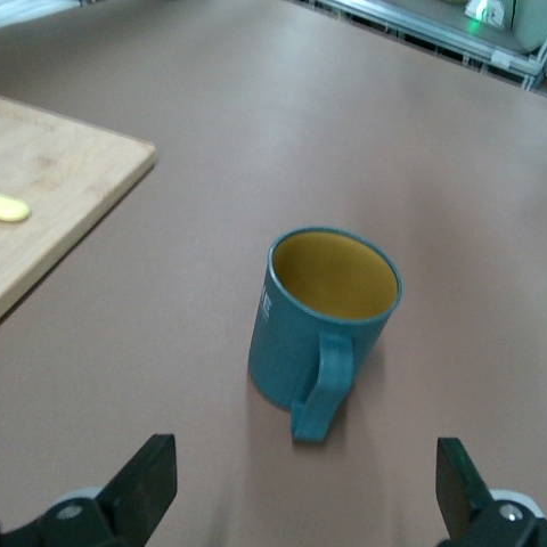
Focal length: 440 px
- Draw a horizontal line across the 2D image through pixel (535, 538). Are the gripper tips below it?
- no
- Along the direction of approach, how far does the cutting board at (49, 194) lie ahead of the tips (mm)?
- around 196mm
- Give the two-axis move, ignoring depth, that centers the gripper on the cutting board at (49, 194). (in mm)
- left by 219mm, up by 113mm
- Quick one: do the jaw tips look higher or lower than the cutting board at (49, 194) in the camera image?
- lower
